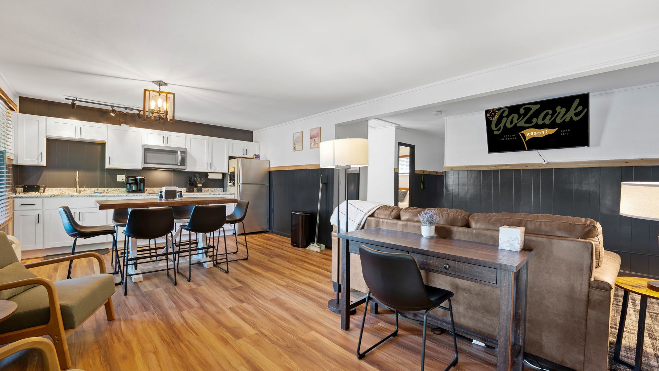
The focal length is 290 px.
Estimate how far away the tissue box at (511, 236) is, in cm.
184.9
